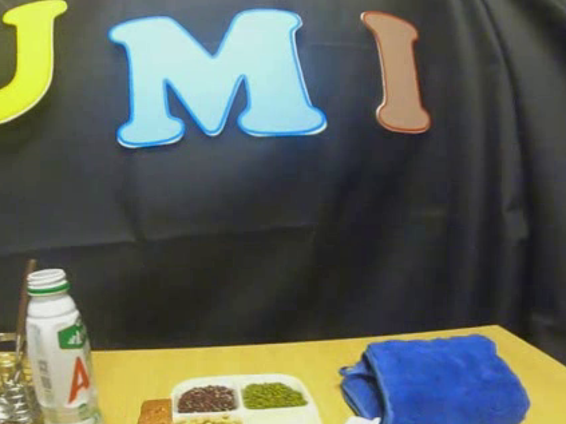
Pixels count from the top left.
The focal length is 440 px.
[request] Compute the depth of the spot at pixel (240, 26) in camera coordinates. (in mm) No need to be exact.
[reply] 764 millimetres
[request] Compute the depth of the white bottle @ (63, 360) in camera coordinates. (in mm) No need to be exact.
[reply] 326 millimetres
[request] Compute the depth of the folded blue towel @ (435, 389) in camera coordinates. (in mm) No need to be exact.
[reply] 384 millimetres
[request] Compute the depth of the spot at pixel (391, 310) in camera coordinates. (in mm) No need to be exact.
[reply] 805 millimetres
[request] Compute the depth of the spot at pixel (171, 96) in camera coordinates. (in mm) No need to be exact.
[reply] 731 millimetres
